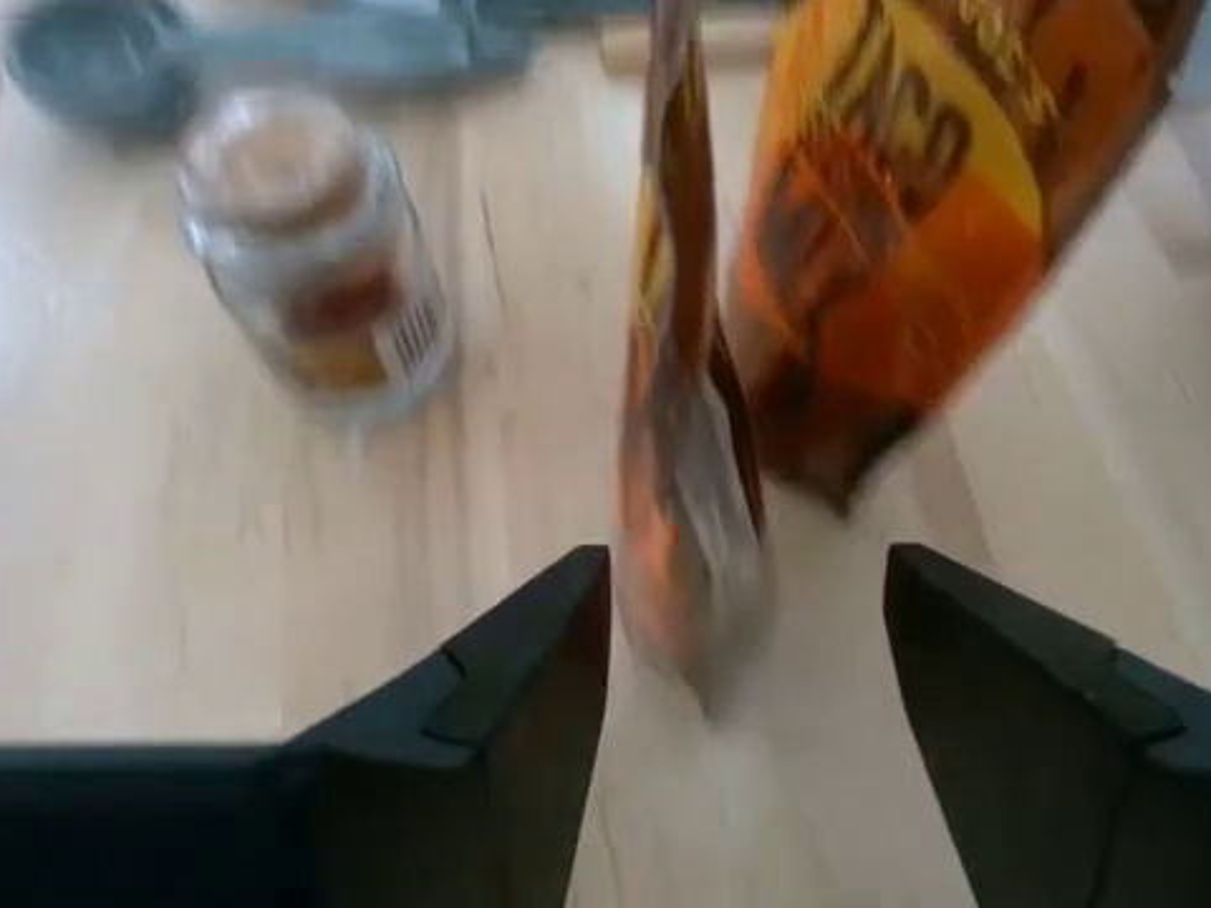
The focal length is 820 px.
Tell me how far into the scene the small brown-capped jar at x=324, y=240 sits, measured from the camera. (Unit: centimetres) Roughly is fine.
around 14cm
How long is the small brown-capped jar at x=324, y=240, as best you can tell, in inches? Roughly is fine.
around 3in
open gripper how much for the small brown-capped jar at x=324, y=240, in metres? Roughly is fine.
around 0.04m
